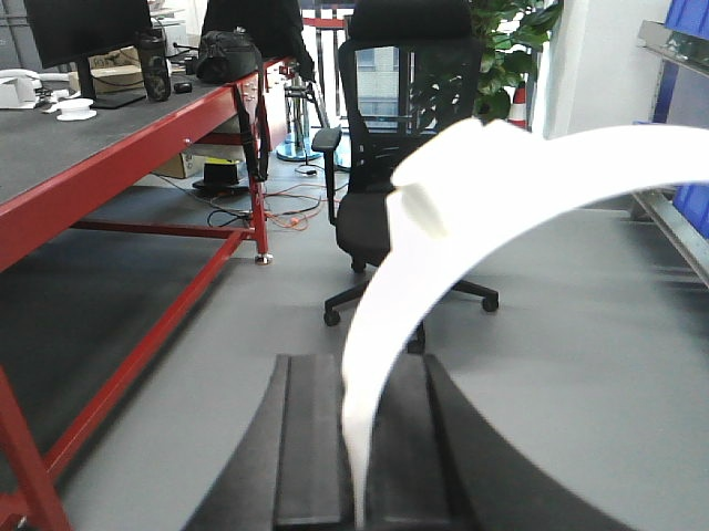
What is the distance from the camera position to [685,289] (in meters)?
2.030

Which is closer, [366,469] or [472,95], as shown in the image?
[366,469]

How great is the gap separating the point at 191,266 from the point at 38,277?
0.610 meters

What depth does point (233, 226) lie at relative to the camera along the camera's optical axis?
2585 millimetres

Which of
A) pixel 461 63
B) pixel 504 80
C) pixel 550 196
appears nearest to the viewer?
pixel 550 196

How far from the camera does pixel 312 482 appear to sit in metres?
0.076

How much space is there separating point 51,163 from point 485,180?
1.339 metres

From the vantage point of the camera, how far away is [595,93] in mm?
2348

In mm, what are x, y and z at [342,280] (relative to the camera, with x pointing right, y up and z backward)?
(-40, -130, -2158)

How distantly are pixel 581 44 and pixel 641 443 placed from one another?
1.612 meters

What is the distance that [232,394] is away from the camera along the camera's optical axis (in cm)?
163.6

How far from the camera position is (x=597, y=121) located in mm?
2398

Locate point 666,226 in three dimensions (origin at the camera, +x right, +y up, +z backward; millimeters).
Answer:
(1047, 72, -1852)

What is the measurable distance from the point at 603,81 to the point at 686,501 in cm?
167.8

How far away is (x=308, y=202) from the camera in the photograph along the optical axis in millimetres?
2821

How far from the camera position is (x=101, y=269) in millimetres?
2302

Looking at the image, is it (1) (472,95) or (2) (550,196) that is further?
(1) (472,95)
